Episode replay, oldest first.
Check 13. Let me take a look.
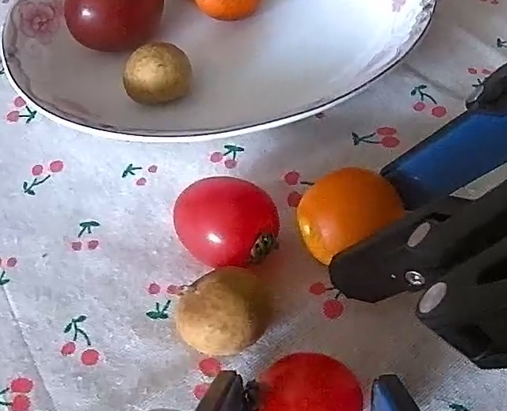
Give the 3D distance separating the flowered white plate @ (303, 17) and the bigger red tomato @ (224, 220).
12.1 centimeters.
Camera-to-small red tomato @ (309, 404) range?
14.3 centimeters.
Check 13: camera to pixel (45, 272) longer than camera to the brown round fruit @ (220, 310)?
Yes.
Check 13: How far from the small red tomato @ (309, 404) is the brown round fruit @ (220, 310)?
3.7 centimeters.
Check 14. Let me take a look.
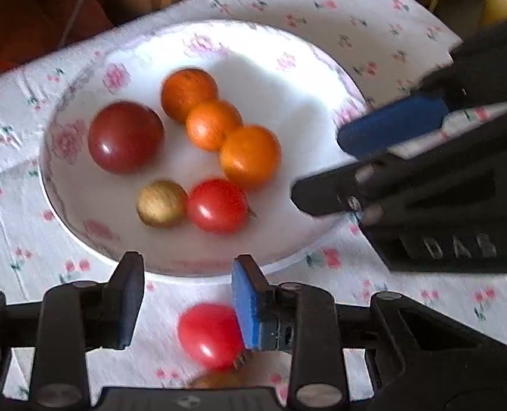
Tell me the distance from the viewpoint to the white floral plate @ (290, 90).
27.3 centimeters.
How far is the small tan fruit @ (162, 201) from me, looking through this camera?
21.3 centimeters.
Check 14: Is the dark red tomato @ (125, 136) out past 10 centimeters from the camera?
Yes.
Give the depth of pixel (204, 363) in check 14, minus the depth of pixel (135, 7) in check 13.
-4.7 centimeters.
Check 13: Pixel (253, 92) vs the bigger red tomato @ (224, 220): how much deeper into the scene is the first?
5.3 centimeters.
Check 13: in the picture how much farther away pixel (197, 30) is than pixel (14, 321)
6.8 centimeters.
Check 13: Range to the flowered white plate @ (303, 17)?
25.4 centimeters.
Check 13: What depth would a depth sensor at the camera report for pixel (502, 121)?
14.7 centimeters.
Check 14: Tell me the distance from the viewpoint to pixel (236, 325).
18.8 centimeters.
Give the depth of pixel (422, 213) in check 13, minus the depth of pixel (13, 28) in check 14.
-16.9 centimeters.
